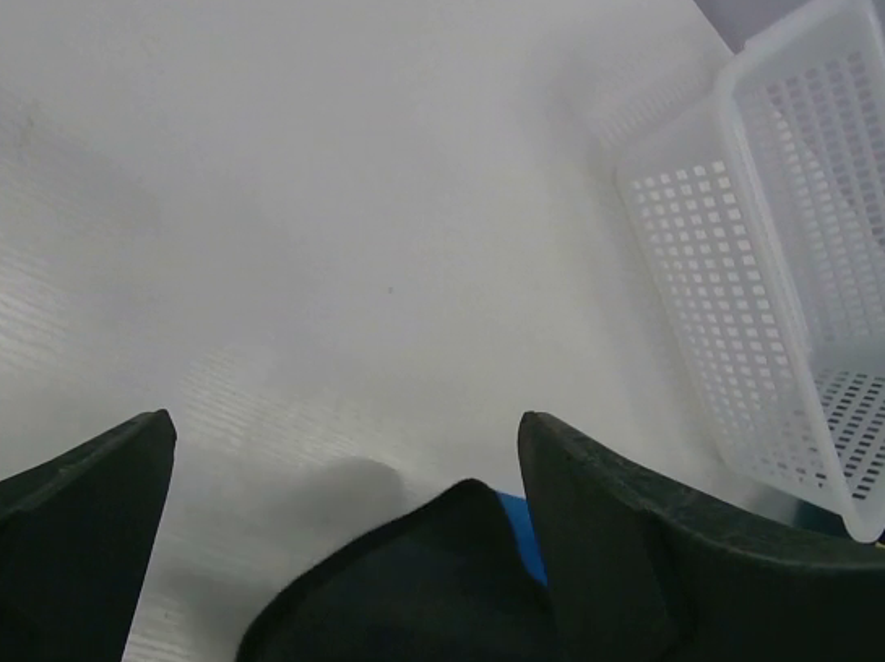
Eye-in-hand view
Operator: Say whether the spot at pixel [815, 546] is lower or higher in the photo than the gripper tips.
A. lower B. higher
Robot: A
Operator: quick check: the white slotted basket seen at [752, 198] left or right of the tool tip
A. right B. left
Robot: A
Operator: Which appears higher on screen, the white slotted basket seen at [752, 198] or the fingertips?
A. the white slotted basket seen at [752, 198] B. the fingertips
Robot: A
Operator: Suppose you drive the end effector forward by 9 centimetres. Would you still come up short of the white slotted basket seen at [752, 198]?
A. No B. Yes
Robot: B
